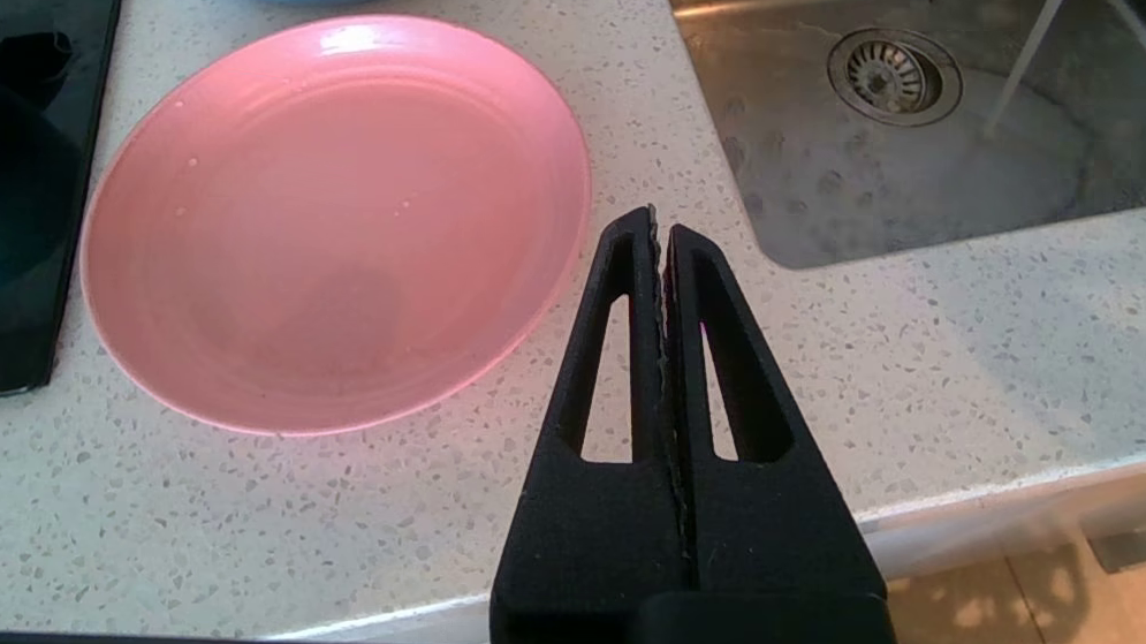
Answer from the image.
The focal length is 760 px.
Is a gripper opening of 80 mm too small to fit around the pink plate at (x=340, y=211)?
Yes.
If we moved the pink plate at (x=340, y=211) instead of the camera, which way sideways would it need to go to be horizontally centred in the photo?
right
